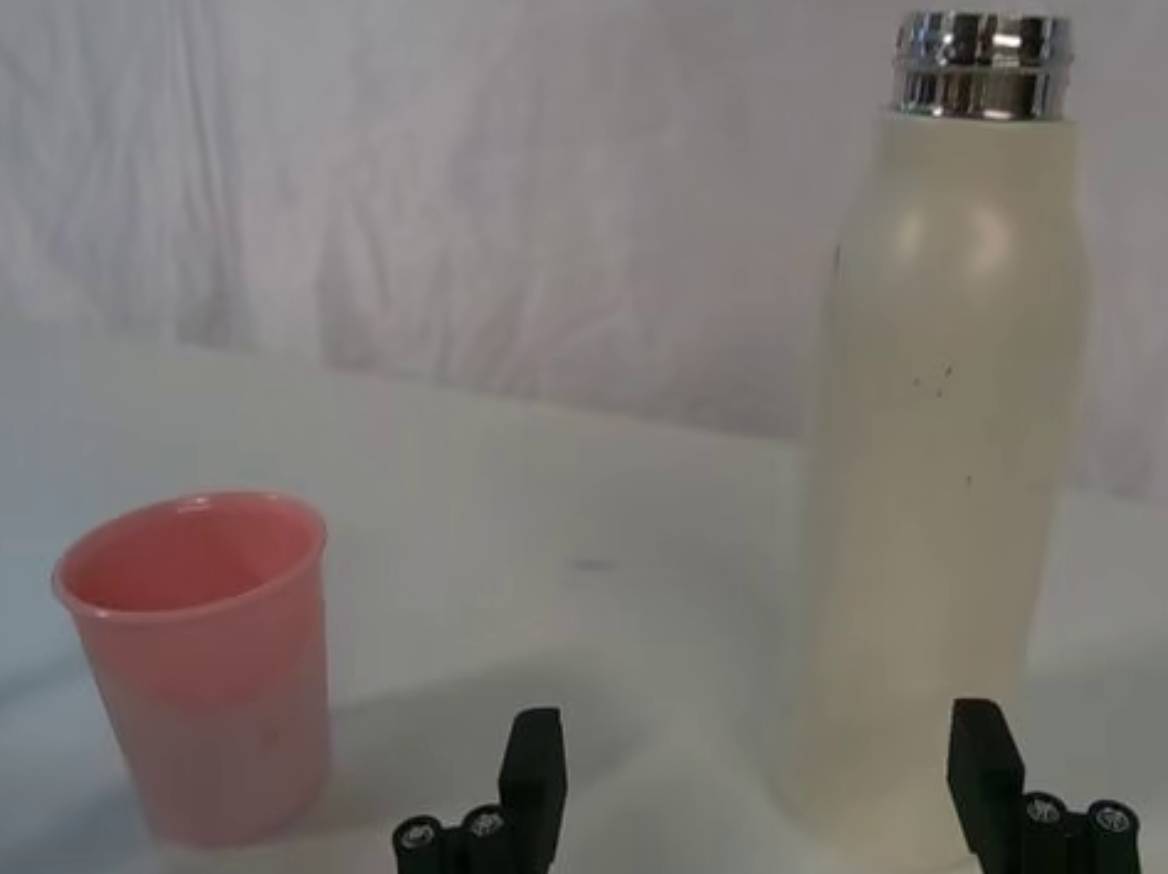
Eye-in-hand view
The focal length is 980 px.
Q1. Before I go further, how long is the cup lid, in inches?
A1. 3.9 inches

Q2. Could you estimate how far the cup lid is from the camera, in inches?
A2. 9.6 inches

